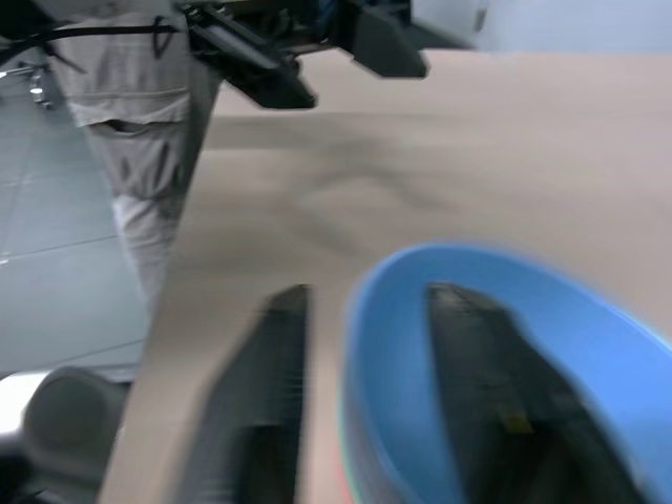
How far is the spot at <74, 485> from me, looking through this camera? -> around 31.6 centimetres
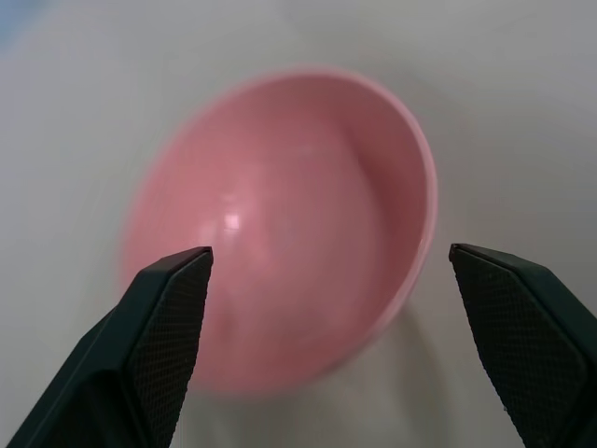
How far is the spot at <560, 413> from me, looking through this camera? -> around 6.2 centimetres
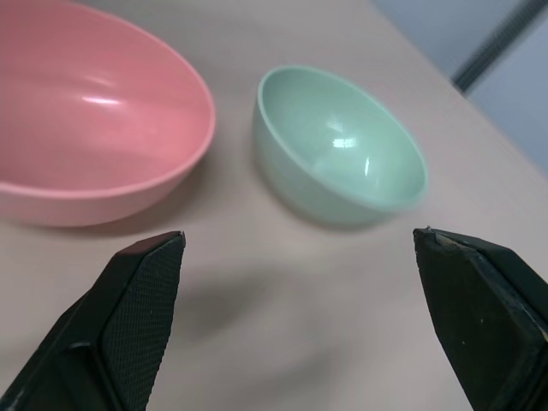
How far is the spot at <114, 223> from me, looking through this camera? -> around 18.0 centimetres
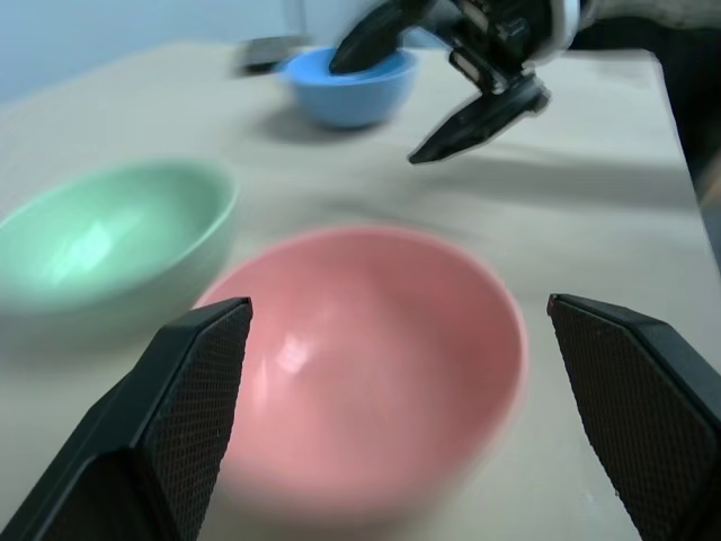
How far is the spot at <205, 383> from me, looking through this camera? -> around 7.4 centimetres
